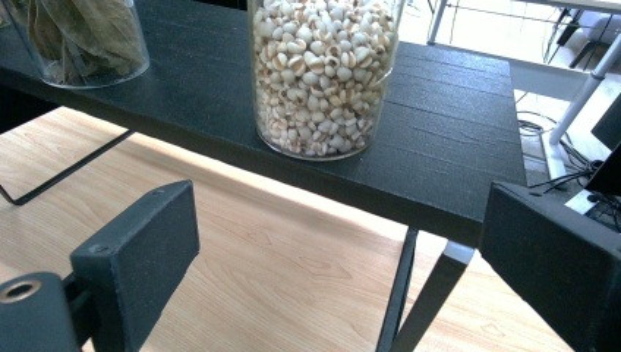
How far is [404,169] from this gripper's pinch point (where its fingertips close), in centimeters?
5.2

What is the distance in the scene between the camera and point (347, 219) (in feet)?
1.337

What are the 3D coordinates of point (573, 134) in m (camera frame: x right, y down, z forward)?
(1.489, -0.232, 1.782)

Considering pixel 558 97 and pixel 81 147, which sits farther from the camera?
pixel 558 97

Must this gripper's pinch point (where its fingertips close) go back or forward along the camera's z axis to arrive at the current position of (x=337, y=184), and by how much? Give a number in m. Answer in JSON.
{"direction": "forward", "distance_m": 0.033}

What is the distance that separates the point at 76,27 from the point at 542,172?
184.6 centimetres

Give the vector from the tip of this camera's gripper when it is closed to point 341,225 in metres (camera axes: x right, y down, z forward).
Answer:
(0.032, 0.056, 0.288)

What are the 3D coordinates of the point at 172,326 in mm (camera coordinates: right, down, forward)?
(-129, 142, 297)

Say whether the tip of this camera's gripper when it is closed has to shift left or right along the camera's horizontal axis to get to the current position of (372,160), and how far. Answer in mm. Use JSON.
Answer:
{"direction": "right", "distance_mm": 21}

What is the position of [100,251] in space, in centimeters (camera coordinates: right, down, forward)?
(-4.0, 1.4, 6.0)

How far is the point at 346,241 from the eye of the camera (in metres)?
0.381

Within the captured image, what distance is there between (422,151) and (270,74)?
0.084m

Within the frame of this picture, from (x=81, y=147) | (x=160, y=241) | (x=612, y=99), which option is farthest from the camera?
(x=612, y=99)

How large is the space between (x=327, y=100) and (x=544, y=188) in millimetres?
1664

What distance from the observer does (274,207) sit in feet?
1.363

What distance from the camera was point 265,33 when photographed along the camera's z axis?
0.409 ft

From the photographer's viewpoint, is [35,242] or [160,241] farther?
[35,242]

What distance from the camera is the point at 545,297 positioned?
2.90 inches

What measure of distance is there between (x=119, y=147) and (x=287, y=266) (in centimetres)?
33.4

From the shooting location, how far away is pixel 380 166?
0.490 ft

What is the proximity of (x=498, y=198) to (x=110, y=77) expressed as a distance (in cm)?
21.1

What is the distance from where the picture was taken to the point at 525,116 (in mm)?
1902

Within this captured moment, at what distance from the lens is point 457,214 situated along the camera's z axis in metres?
0.129

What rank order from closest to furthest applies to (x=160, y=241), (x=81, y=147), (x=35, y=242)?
(x=160, y=241), (x=35, y=242), (x=81, y=147)

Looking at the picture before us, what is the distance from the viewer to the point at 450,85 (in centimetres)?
21.9

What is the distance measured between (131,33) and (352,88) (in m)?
0.151

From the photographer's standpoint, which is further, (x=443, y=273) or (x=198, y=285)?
(x=198, y=285)
